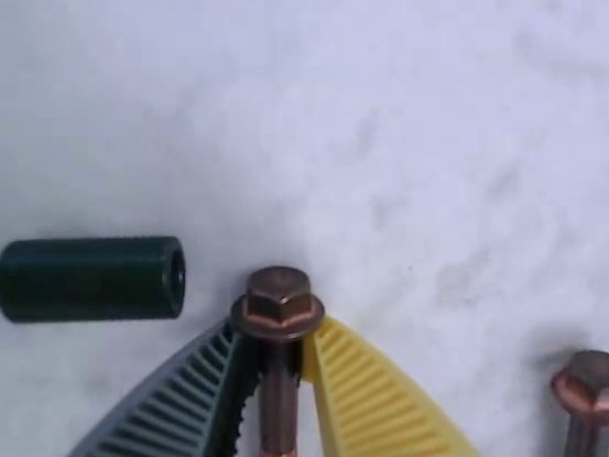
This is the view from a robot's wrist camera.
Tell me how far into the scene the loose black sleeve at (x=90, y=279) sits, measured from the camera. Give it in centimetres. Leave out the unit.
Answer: 10.7
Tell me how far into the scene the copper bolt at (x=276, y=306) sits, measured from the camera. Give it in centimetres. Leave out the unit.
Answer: 10.6
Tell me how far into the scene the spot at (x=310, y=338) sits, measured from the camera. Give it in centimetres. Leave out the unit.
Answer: 11.1
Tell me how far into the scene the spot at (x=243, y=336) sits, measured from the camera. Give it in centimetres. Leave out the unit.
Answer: 10.9
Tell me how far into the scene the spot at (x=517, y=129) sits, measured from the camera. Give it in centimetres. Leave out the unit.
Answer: 11.3
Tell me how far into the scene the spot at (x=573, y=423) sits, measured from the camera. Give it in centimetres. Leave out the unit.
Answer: 13.1
